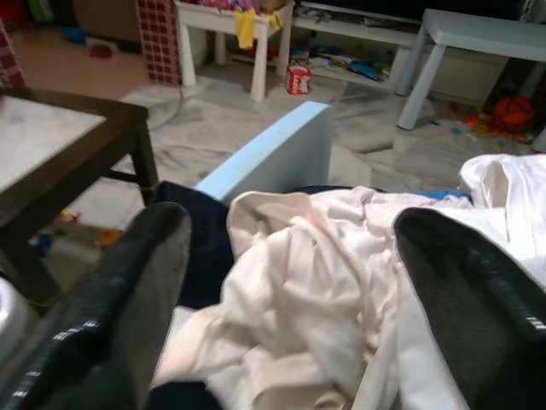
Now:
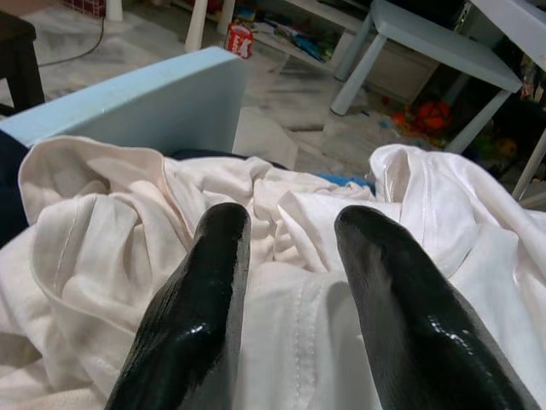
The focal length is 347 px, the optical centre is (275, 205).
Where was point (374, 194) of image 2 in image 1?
[471, 202]
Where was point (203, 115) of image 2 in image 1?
[307, 157]
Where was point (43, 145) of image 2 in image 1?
[239, 201]
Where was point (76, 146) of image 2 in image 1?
[252, 198]
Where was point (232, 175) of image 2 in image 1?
[346, 203]
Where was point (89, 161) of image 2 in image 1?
[258, 207]
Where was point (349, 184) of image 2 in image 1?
[447, 198]
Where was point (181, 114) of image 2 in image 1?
[293, 160]
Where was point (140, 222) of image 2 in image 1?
[315, 243]
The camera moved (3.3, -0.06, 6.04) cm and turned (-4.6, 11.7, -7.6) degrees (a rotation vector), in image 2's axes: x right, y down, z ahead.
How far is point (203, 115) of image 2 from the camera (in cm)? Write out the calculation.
Match in image 1: (307, 157)
Lens distortion: small
With the camera's turn undone = (307, 157) rotated by (4.6, -11.7, 7.6) degrees = (244, 128)
Disparity in x = 244 − 203 = 41 px
Pixels from centre = 244 − 275 = -31 px
Depth = (focal length × move right − pixels from centre × move ahead) ÷ disparity = (347 × 3.3 − (-31) × 6.04) ÷ 41 = (1145.1 − (-187.24)) ÷ 41 = 1332.34 ÷ 41 = 32.5 cm
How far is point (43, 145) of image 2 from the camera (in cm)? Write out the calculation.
Match in image 1: (239, 201)
Lens distortion: small
With the camera's turn undone = (239, 201) rotated by (4.6, -11.7, 7.6) degrees = (167, 162)
Disparity in x = 167 − 43 = 124 px
Pixels from centre = 167 − 275 = -108 px
Depth = (focal length × move right − pixels from centre × move ahead) ÷ disparity = (347 × 3.3 − (-108) × 6.04) ÷ 124 = (1145.1 − (-652.32)) ÷ 124 = 1797.42 ÷ 124 = 14.5 cm
